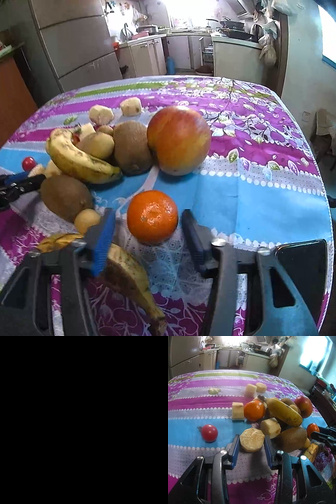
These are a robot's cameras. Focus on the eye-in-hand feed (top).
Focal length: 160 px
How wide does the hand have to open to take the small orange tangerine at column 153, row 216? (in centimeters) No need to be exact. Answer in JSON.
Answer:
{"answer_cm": 4}
